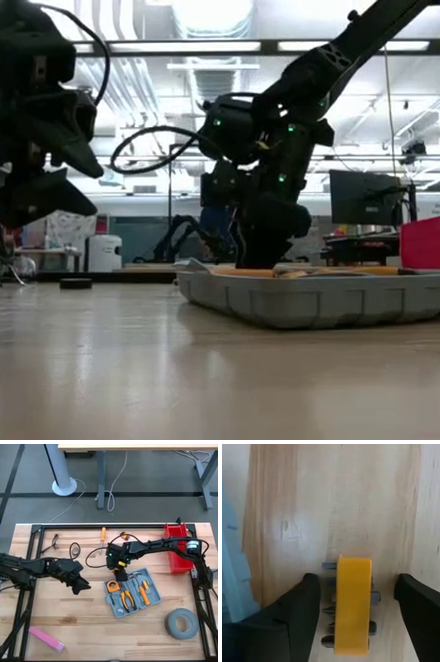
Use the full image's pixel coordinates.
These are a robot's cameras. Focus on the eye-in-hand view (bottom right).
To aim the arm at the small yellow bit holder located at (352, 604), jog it 0.8 centimeters to the left and 0.0 centimeters down.
